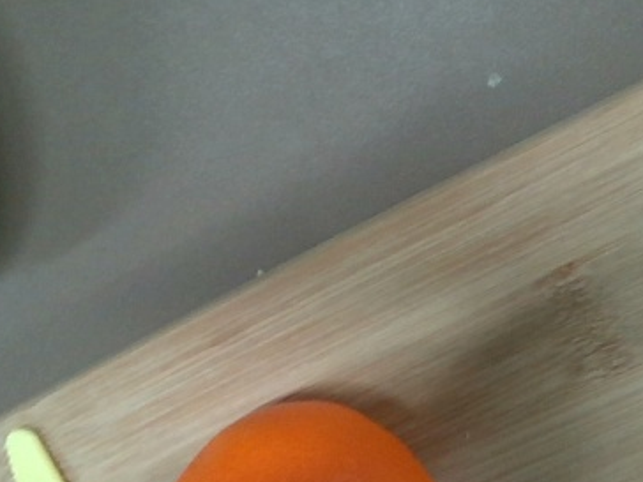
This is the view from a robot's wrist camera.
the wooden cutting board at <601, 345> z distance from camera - 7.6 in
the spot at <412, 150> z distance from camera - 8.0 in
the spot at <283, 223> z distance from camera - 8.3 in
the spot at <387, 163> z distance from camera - 8.0 in
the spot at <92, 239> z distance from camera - 8.6 in
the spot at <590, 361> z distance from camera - 7.7 in
